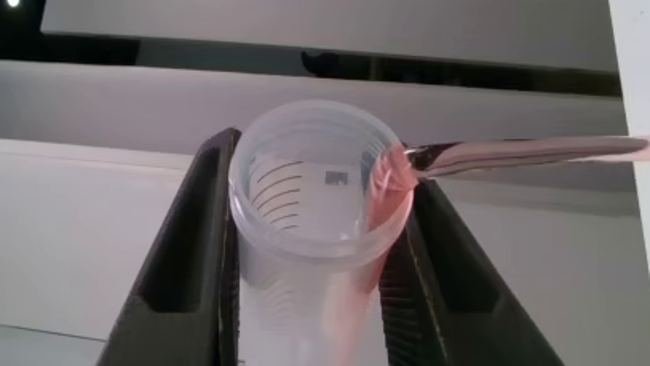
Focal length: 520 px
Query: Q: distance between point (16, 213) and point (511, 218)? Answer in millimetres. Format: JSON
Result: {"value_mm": 904}
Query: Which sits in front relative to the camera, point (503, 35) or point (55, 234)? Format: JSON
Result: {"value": "point (55, 234)"}
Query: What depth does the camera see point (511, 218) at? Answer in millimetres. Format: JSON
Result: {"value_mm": 889}
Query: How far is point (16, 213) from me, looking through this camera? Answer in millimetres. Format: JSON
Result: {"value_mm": 942}
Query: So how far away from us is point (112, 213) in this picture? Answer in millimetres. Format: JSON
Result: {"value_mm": 935}
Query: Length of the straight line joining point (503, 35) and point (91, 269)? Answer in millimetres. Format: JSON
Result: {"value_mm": 1257}
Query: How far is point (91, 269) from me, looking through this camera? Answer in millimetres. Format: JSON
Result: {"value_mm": 993}
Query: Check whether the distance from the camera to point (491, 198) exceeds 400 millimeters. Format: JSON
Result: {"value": true}
